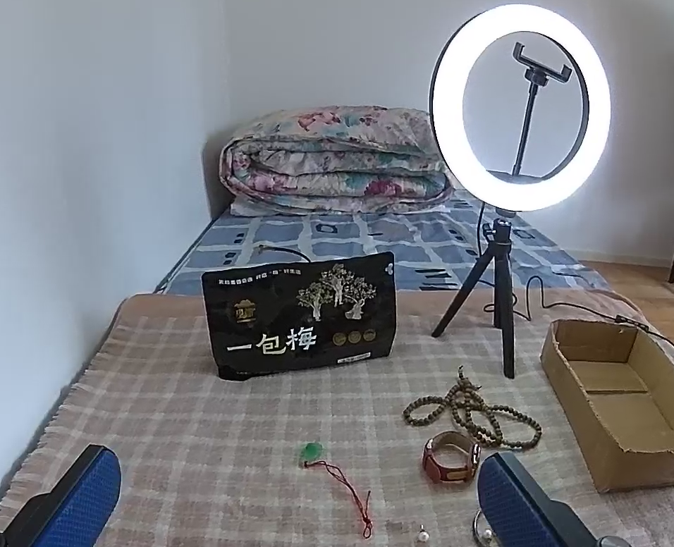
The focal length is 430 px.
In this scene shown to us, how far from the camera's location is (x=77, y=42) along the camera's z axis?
49.8 centimetres

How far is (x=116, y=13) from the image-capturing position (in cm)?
60.9

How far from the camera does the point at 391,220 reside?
4.239 feet

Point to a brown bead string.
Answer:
(470, 415)

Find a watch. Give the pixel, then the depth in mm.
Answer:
(449, 459), 408 mm

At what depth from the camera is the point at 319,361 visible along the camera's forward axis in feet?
1.82

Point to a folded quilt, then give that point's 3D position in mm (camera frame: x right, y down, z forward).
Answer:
(335, 159), at (-1, -347, 1294)

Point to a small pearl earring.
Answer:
(423,535)

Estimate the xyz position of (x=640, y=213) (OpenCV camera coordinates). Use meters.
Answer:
(1.598, -0.363, 1.865)

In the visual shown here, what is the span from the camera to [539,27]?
403mm

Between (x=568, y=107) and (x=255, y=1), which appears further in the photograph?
(x=568, y=107)

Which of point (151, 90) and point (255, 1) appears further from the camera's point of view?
point (255, 1)

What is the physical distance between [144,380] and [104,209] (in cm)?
30.2

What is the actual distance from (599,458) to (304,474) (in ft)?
1.00

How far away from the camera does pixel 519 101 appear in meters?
1.70

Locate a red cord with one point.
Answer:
(351,489)

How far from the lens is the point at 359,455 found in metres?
0.41

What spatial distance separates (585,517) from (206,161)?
1.29 m

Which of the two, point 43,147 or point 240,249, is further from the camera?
point 240,249

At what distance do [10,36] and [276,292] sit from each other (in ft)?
1.54

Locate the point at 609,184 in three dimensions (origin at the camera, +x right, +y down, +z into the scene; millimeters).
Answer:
(1353, -479, 1821)

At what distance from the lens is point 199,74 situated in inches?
45.71
